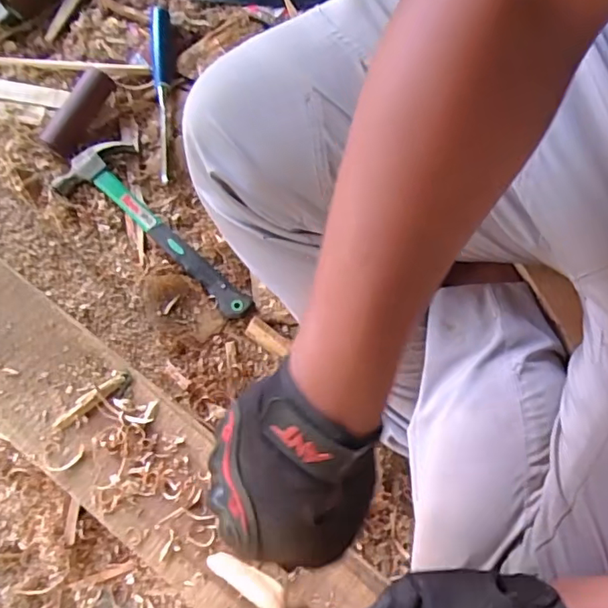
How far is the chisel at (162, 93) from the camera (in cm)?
64.5
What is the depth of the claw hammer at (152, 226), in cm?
59.9
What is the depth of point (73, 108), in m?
0.63
